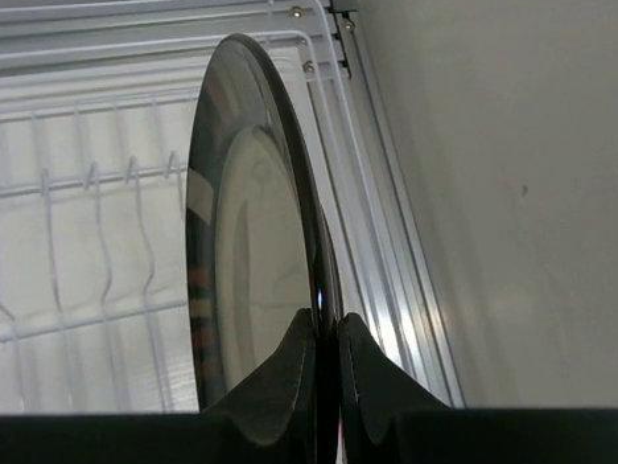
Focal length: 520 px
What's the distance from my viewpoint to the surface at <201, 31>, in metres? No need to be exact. 0.46
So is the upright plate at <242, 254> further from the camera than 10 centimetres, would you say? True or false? True.
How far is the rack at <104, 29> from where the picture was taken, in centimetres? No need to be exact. 45
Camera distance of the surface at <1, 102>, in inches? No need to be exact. 17
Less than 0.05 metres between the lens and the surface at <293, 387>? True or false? False.
